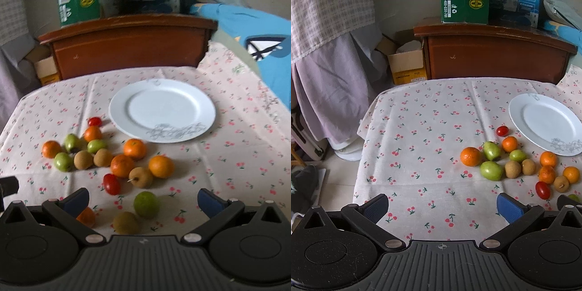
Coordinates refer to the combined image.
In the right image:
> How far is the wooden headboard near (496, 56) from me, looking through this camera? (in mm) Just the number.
397
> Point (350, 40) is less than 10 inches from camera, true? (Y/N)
N
